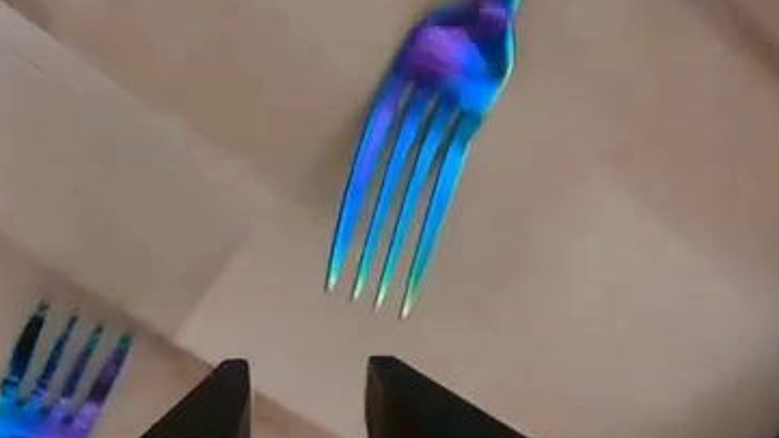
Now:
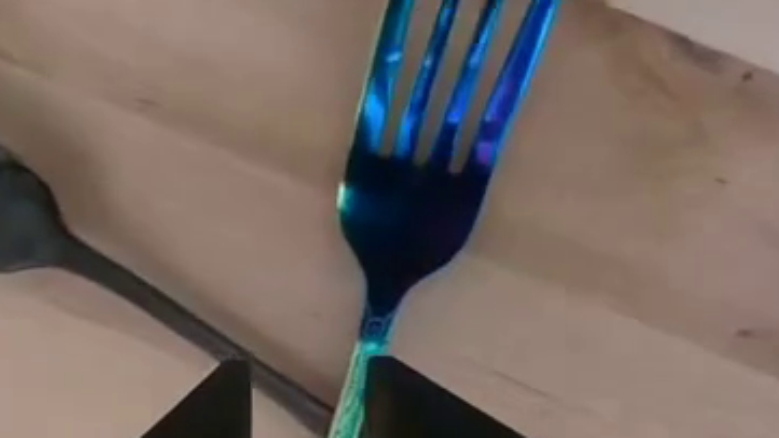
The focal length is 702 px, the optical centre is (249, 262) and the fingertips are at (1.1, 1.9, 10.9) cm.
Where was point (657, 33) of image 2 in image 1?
[200, 362]
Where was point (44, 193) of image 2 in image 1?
out of view
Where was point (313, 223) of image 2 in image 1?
out of view
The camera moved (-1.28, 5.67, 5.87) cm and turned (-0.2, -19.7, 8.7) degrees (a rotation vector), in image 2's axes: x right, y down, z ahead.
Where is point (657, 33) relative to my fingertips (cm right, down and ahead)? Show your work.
Match in image 1: (200, 362)
Lens distortion: small
With the camera's turn undone = (200, 362) rotated by (0.2, 19.7, -8.7) degrees = (462, 351)
Parallax in y = 351 - 33 = 318 px
Pixels from centre = 351 - 262 = 89 px
Depth = (focal length × move down - pixels from centre × move ahead) / parallax = (702 × 5.67 - 89 × 5.87) / 318 = (3980.34 - 522.43) / 318 = 3457.91 / 318 = 10.9 cm
Right of the camera = (x - centre x) × depth / focal length = (657 - 249) × 10.9 / 702 = 6.3 cm
Down from the camera = (y - centre y) × depth / focal length = (33 - 262) × 10.9 / 702 = -3.6 cm
Offset = (right, down, depth) - fingertips = (6.3, -3.6, 10.9) - (1.1, 1.9, 10.9) = (5.2, -5.5, 0.0) cm
Between the fingers? no
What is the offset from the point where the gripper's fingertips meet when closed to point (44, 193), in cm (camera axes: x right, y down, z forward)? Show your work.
Match in image 1: out of view, so can't triangulate
Depth ≈ 13.1 cm
Right of the camera = (x - centre x) × depth / focal length = (44 - 249) × 13.1 / 702 = -3.8 cm
Down from the camera = (y - centre y) × depth / focal length = (193 - 262) × 13.1 / 702 = -1.3 cm
Offset = (right, down, depth) - fingertips = (-3.8, -1.3, 13.1) - (1.1, 1.9, 10.9) = (-4.9, -3.2, 2.2) cm
Between the fingers? no
